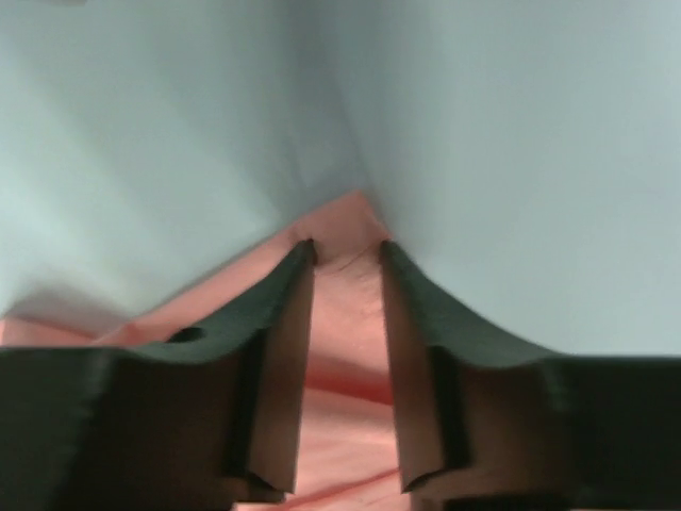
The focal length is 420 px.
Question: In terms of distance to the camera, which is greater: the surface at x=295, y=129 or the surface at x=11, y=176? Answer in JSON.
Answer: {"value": "surface at x=11, y=176"}

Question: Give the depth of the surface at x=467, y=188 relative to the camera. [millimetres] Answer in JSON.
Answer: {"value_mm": 132}

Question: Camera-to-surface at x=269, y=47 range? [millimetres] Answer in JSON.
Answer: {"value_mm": 120}

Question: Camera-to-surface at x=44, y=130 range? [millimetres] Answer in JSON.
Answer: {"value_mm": 141}

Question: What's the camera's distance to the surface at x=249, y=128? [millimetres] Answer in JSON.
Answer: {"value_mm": 132}

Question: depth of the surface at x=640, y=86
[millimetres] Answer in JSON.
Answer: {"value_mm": 113}

